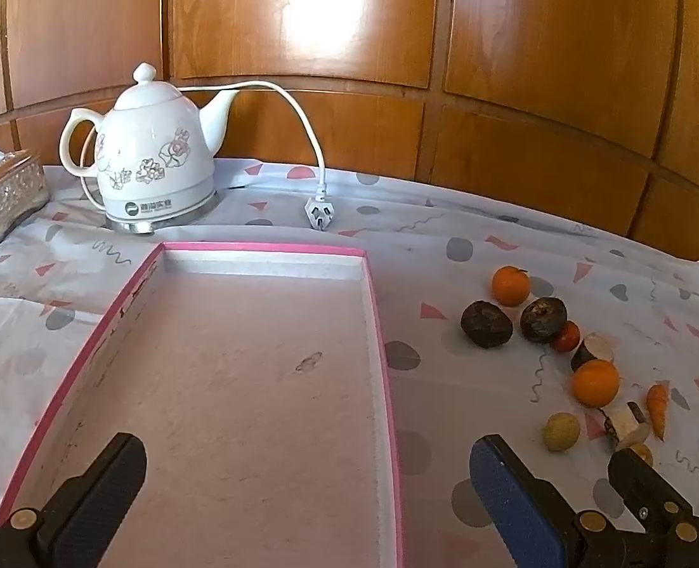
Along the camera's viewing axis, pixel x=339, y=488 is 0.18 m out.
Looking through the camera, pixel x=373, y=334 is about 0.26 m away.
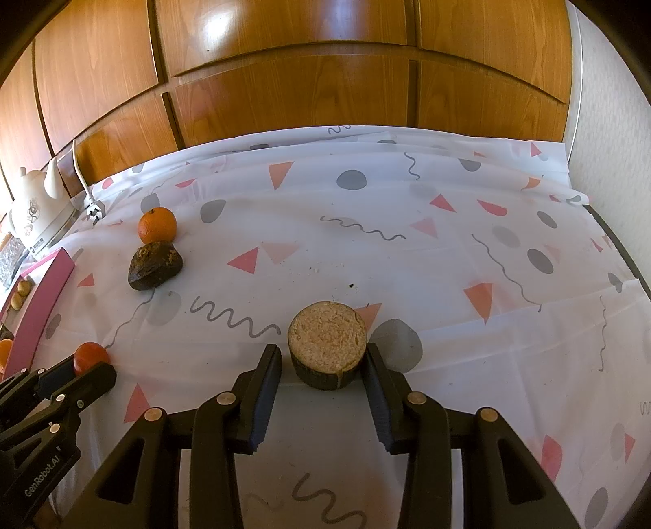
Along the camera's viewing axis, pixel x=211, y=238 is 0.20 m out.
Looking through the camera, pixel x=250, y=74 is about 0.26 m away.
